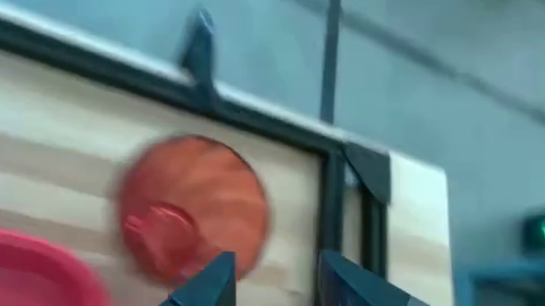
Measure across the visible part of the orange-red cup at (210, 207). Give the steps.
Physical span ≈ 13.7 cm
Edges: (118, 219), (267, 200)
Span in the image = √((267 − 118)² + (219 − 200)²) = 150 px
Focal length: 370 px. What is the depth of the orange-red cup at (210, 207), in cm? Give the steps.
Depth = focal length × physical span ÷ span in the image = 370 × 13.7 ÷ 150 = 33.8 cm
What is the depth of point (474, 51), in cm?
220.1
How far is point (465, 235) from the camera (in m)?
1.711
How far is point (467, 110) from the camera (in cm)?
200.4
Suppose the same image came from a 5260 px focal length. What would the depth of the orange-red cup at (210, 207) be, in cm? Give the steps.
Depth = focal length × physical span ÷ span in the image = 5260 × 13.7 ÷ 150 = 480.4 cm
